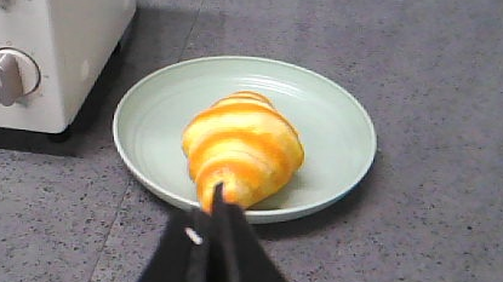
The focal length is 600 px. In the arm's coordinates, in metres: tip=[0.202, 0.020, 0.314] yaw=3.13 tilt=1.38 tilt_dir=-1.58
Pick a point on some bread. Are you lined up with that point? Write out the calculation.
Bread: pixel (245, 148)
Spot straight below the gripper: below the picture
Error right in the picture ≈ 0.025 m
Error up in the picture ≈ 0.219 m
Picture right, in the arm's axes = (cos(yaw), sin(yaw)) = (cos(3.13), sin(3.13)) = (-1.000, 0.012)
Picture up, in the arm's axes = (-sin(yaw), cos(yaw)) = (-0.012, -1.000)
Move = error right × picture right + error up × picture up = 0.025 × (-1.000, 0.012) + 0.219 × (-0.012, -1.000) = (-0.028, -0.219) m
New position = tip + move = (0.202, 0.020) + (-0.028, -0.219) = (0.174, -0.199) m
Distance to move = √((-0.028)² + (-0.219)²) = 0.221 m
Lined up (within 0.02 m)? 0.221 ≥ 0.02, so no
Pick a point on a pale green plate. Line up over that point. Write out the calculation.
Pale green plate: pixel (321, 116)
Spot straight below the gripper: below the picture
Error right in the picture ≈ 0.095 m
Error up in the picture ≈ 0.320 m
Picture right, in the arm's axes = (cos(yaw), sin(yaw)) = (cos(3.13), sin(3.13)) = (-1.000, 0.012)
Picture up, in the arm's axes = (-sin(yaw), cos(yaw)) = (-0.012, -1.000)
Move = error right × picture right + error up × picture up = 0.095 × (-1.000, 0.012) + 0.320 × (-0.012, -1.000) = (-0.099, -0.319) m
New position = tip + move = (0.202, 0.020) + (-0.099, -0.319) = (0.103, -0.299) m
Distance to move = √((-0.099)² + (-0.319)²) = 0.334 m
Lined up before moving (within 0.02 m)? 0.334 ≥ 0.02, so no
